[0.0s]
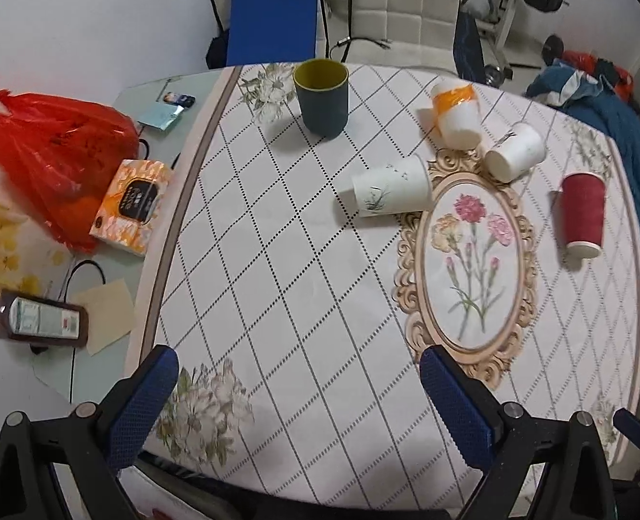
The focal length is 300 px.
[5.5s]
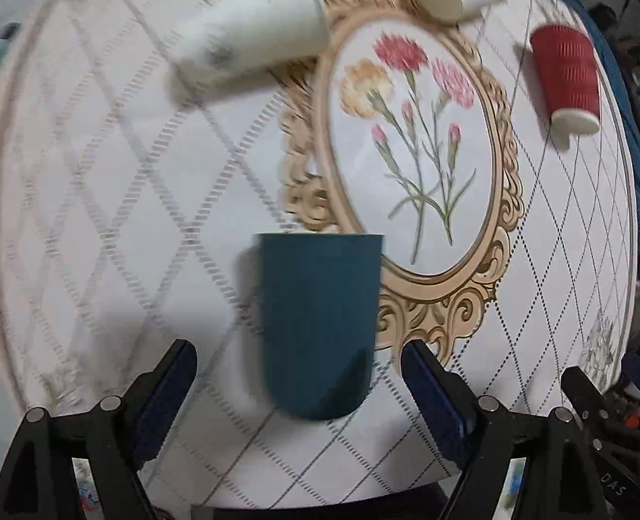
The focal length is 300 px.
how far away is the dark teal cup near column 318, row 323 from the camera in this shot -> 0.141 m
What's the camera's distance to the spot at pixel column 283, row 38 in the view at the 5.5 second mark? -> 0.141 m
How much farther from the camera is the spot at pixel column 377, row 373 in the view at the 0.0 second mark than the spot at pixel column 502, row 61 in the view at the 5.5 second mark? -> 0.110 m
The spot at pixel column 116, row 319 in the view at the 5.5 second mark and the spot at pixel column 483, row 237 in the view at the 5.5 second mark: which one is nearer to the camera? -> the spot at pixel column 116, row 319 in the view at the 5.5 second mark
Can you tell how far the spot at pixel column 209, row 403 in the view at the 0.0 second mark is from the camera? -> 0.321 m
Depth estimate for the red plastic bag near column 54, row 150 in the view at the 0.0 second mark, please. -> 0.280 m
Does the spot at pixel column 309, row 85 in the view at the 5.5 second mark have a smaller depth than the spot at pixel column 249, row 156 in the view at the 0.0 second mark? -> yes
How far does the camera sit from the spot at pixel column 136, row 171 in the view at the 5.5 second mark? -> 0.178 m
